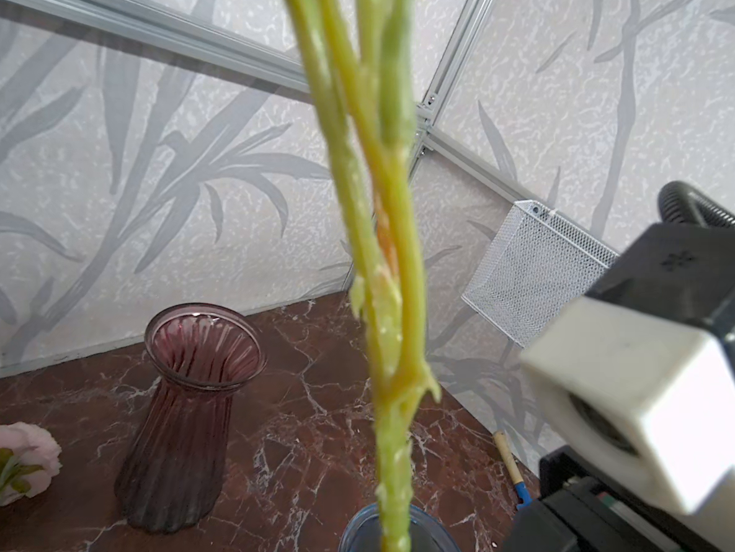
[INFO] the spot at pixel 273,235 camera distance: 741 millimeters
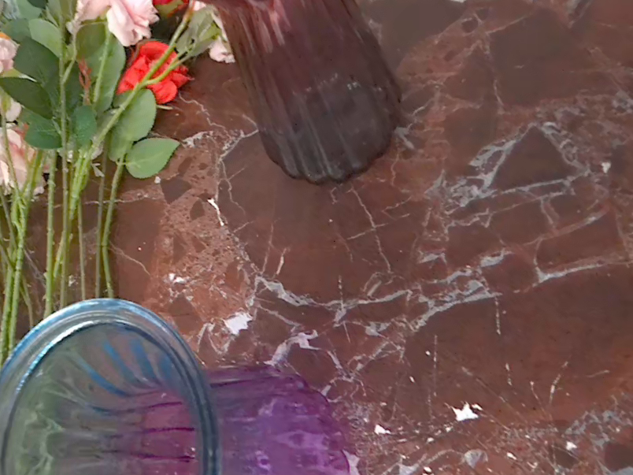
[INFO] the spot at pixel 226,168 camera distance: 452 millimeters
